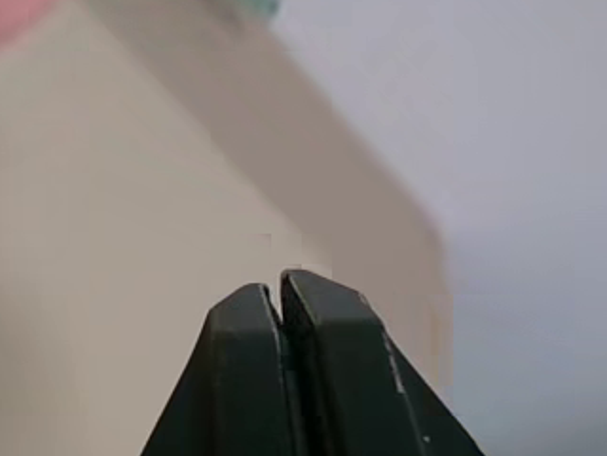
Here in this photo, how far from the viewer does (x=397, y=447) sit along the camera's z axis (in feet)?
0.21

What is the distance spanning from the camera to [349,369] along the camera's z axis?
0.07 metres

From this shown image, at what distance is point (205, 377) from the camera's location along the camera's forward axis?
71 millimetres

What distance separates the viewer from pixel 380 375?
0.07 meters

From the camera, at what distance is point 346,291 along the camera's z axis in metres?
0.08

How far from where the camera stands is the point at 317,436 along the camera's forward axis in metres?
0.07

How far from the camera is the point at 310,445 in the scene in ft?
0.22

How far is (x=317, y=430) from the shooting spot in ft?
0.22

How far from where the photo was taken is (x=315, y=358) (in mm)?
72
